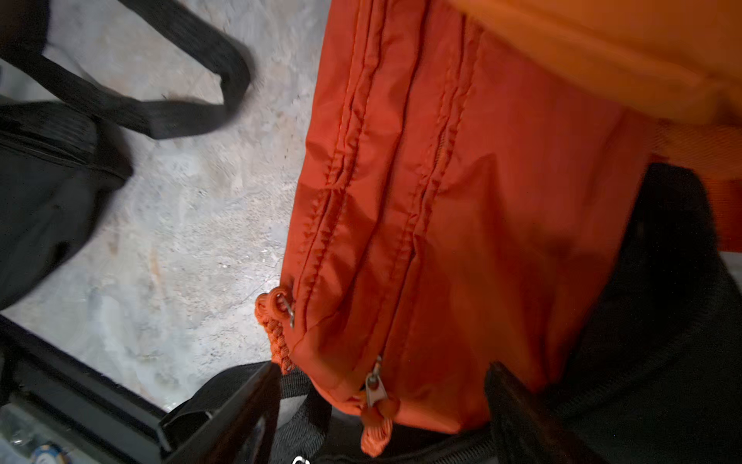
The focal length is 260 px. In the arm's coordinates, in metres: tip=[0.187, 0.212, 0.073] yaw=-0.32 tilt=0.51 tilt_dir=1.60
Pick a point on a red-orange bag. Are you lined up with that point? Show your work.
Red-orange bag: pixel (462, 201)
Going straight down, the gripper lands at: (394, 332)
Offset right in the image ≈ 0.034 m
Offset up in the image ≈ 0.066 m
Image right, in the arm's axes = (cos(yaw), sin(yaw)) = (cos(-0.32), sin(-0.32)) = (0.949, -0.315)
Image up, in the arm's axes = (-sin(yaw), cos(yaw)) = (0.315, 0.949)
Move = offset right * image right + offset up * image up = 0.034 * (0.949, -0.315) + 0.066 * (0.315, 0.949) = (0.053, 0.052) m
Target = tip + move = (0.187, 0.212) + (0.053, 0.052) = (0.240, 0.264) m
Distance to move = sqrt(0.053^2 + 0.052^2) = 0.074 m
Lined up (within 0.02 m)? 0.074 >= 0.02, so no
